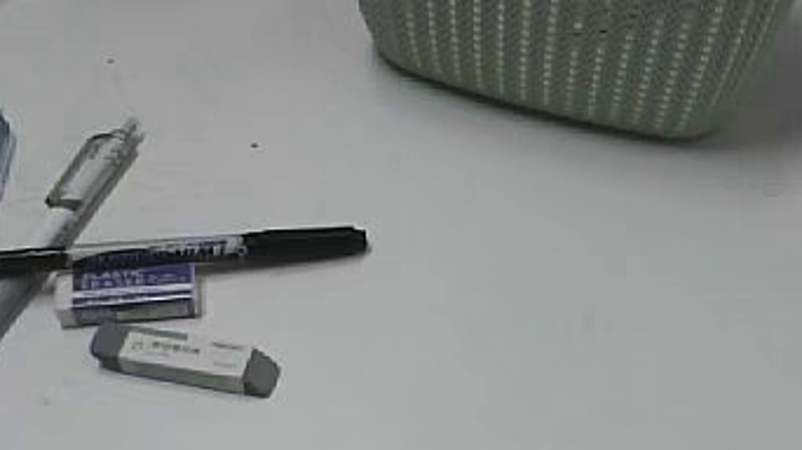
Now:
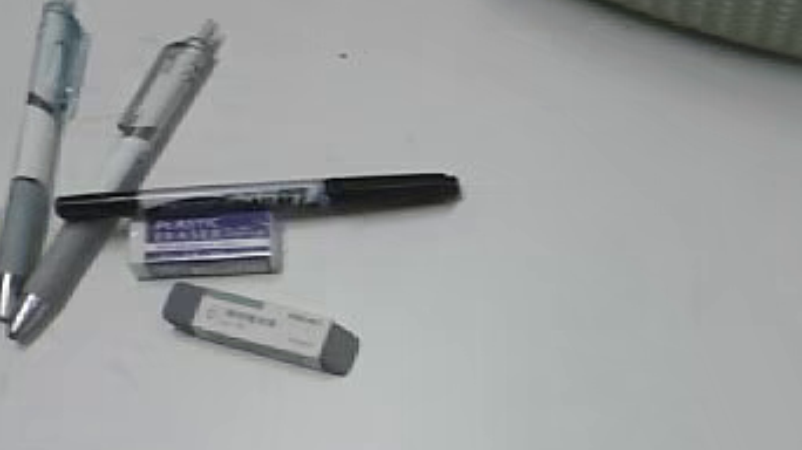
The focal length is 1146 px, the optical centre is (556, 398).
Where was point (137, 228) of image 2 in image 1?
[64, 279]
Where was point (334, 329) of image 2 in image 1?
[255, 354]
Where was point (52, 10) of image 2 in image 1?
out of view
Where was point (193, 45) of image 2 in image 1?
[117, 136]
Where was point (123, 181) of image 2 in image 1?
[51, 242]
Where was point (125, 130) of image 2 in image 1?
[52, 203]
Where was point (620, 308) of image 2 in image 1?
[521, 332]
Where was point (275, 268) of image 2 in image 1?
[196, 312]
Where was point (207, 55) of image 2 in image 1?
[130, 145]
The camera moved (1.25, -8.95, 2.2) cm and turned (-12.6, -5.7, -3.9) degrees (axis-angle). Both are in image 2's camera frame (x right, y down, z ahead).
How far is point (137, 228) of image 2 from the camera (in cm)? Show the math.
Same point in image 1: (64, 279)
Lens distortion: small
With the camera's turn undone = (64, 279) rotated by (12.6, 5.7, 3.9) degrees = (191, -7)
Disparity in y = -7 - 228 = -235 px
Pixels from centre = -7 - 398 = -405 px
Depth = (focal length * move down - pixels from centre * move ahead) / disparity = (1146 * (-8.95) - (-405) * 2.2) / (-235) = (-10256.7 - (-891)) / (-235) = -9365.7 / (-235) = 39.9 cm
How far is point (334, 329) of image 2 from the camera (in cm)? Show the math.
Same point in image 1: (255, 354)
Lens distortion: small
With the camera's turn undone = (255, 354) rotated by (12.6, 5.7, 3.9) degrees = (379, 82)
Disparity in y = 82 - 329 = -247 px
Pixels from centre = 82 - 398 = -316 px
Depth = (focal length * move down - pixels from centre * move ahead) / disparity = (1146 * (-8.95) - (-316) * 2.2) / (-247) = (-10256.7 - (-695.2)) / (-247) = -9561.5 / (-247) = 38.7 cm
